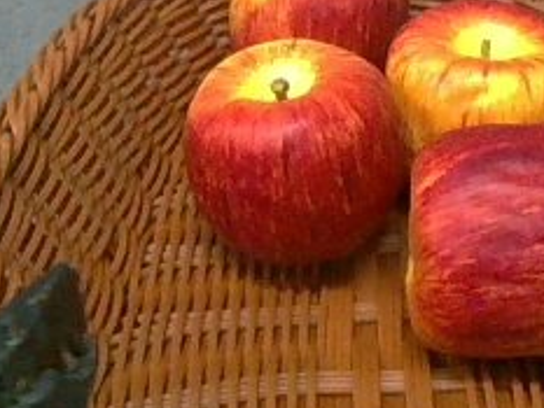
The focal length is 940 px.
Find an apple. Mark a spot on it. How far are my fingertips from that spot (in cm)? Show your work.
Where the fingertips would meet: at (428, 275), depth: about 10.2 cm
Apple: at (517, 273), depth: about 24.5 cm
Ahead = object depth - fingertip depth = 24.5 - 10.2 = 14.3 cm
Right of the fingertips: about 3.6 cm
Down from the fingertips: about 3.0 cm
Total distance = sqrt(ahead^2 + right^2 + down^2) = sqrt(14.3^2 + 3.6^2 + 3.0^2) = 15.0 cm
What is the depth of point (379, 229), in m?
0.32
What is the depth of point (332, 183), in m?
0.28
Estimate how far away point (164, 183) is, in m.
0.35
